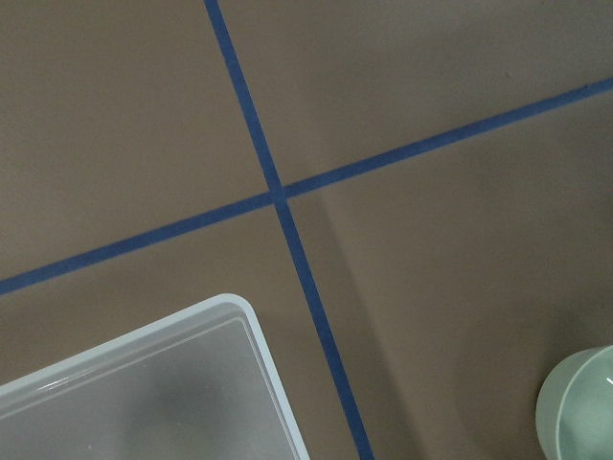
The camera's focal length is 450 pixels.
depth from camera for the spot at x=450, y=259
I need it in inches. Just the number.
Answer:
13.3
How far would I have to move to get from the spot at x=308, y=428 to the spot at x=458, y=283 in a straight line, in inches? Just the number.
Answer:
6.0
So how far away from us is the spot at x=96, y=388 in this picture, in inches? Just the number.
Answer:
12.2
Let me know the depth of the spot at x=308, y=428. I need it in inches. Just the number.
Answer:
12.5
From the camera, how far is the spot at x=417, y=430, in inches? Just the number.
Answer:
12.7
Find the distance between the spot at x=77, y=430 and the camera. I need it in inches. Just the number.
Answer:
12.1
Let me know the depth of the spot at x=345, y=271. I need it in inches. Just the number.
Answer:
13.1
